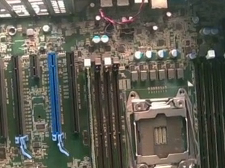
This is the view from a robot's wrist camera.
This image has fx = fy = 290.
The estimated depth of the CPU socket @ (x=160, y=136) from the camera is 327 millimetres.
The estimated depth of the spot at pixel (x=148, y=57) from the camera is 329 millimetres.
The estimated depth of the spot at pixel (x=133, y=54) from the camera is 329 millimetres.
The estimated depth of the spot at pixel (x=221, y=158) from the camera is 332 millimetres.
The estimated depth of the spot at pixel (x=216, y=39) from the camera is 339 millimetres.
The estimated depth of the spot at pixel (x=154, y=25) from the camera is 330 millimetres.
